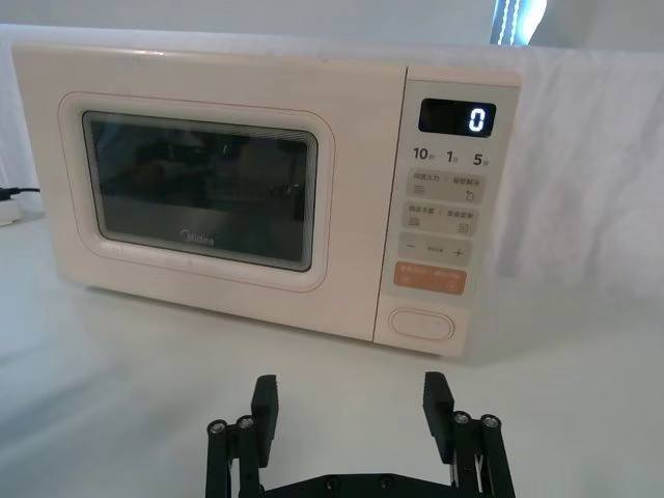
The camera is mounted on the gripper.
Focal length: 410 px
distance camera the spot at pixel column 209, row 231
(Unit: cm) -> approximately 38.8 centimetres
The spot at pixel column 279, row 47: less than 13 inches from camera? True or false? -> false
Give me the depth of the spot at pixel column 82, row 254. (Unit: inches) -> approximately 16.8 inches
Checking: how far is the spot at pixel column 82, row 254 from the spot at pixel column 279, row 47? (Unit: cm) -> approximately 38.4 centimetres
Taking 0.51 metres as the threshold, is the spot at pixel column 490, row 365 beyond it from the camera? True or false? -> false
